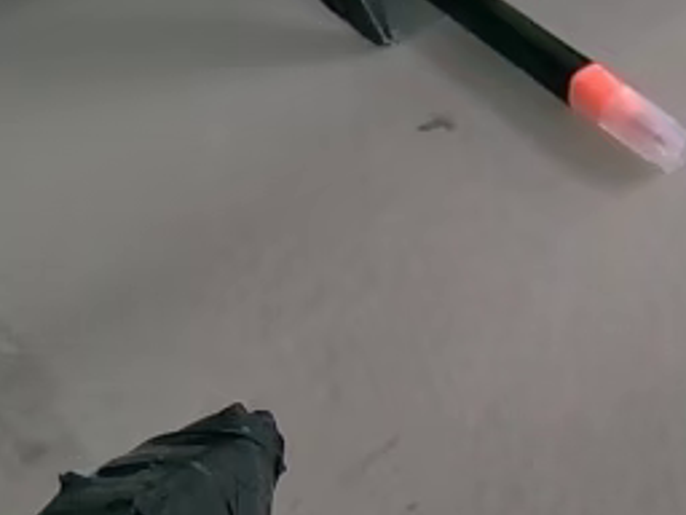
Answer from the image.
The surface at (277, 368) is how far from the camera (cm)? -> 20.4 centimeters
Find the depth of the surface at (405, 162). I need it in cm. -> 24.0 centimeters
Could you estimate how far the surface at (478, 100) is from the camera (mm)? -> 253 millimeters
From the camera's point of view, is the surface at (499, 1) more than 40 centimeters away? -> No
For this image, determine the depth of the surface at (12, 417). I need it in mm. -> 202 millimeters
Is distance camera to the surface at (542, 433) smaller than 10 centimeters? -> No
